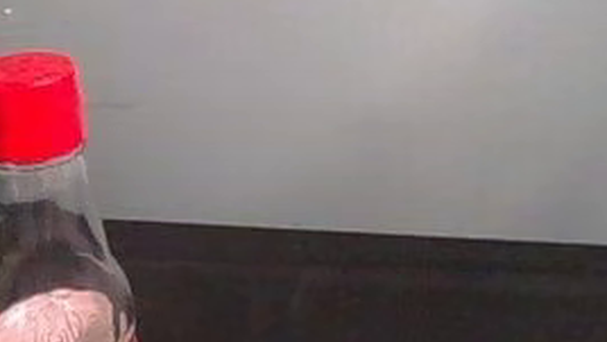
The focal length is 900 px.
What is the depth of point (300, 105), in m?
0.79
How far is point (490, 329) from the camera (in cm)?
41.6
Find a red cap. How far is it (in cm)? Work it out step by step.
Pixel: (26, 107)
Endpoints: (18, 55), (33, 163)
Size in the image = √((33 − 18)² + (163 − 55)²) = 109 px
True size ≈ 3.3 cm
Depth = focal length × true size ÷ size in the image = 900 × 3.3 ÷ 109 = 27.2 cm
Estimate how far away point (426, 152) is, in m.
0.79
